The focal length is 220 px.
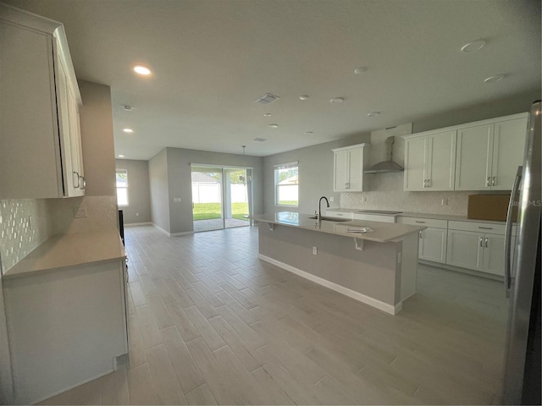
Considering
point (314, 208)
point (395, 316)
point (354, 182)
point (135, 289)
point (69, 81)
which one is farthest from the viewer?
point (314, 208)

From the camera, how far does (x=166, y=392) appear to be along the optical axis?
150 cm

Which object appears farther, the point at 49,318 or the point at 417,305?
the point at 417,305

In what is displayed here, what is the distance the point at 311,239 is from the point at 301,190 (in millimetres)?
3871

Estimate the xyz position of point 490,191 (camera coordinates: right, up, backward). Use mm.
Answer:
(3570, 186, -3514)

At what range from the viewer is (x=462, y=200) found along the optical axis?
3.81 meters

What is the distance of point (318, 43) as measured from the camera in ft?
6.29

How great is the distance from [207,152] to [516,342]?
7291 millimetres

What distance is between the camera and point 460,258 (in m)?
3.44

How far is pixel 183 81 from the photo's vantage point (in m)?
2.54

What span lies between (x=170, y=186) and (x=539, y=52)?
719 centimetres

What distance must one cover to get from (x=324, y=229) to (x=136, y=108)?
3383 millimetres

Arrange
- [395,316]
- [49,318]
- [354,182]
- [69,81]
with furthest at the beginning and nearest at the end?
[354,182]
[395,316]
[69,81]
[49,318]

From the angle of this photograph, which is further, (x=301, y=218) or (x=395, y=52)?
(x=301, y=218)

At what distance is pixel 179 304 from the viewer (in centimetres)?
267

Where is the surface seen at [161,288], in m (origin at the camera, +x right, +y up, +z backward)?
(-1.57, -1.22, -3.10)

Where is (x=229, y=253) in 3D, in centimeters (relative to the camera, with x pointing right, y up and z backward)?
(-90, -111, -475)

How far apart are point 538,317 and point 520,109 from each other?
11.8ft

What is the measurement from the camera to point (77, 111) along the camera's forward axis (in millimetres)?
2350

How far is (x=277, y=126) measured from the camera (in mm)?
4484

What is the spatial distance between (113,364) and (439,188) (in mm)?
4928

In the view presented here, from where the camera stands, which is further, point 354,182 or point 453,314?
point 354,182

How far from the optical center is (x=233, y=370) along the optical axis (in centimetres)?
167
